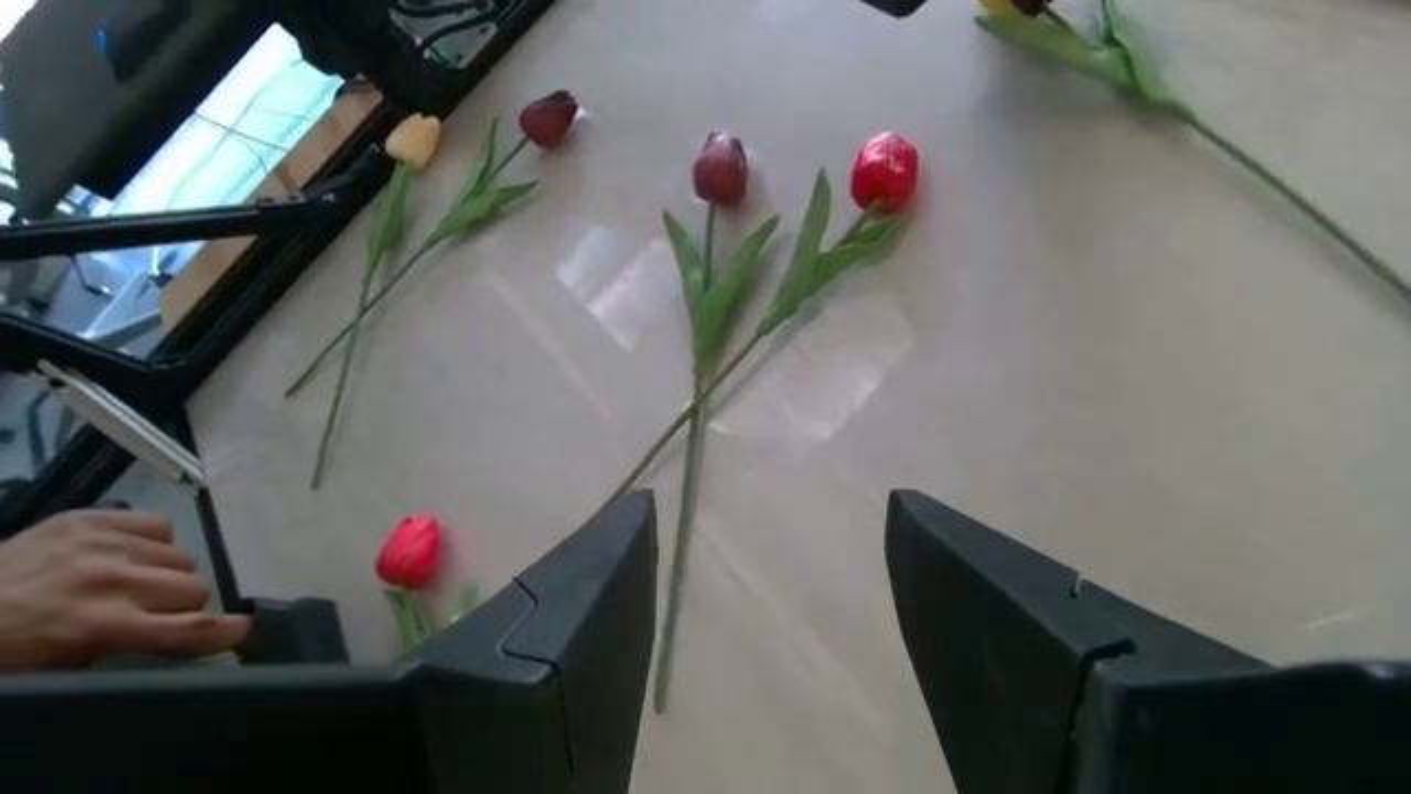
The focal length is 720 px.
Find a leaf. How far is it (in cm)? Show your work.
Position in the image: (728, 294)
Opposite edges: (695, 358), (763, 224)
Span in pixels = sqrt((763 - 695)^2 + (358 - 224)^2) = 150 px
Real span: about 9.2 cm
Distance from the camera = focal length * real span / span in pixels = 720 * 9.2 / 150 = 44.2 cm
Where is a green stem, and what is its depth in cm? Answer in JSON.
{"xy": [1374, 263], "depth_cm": 29.8}
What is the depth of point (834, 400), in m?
0.38
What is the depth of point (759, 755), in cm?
33.1
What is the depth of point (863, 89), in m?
0.45
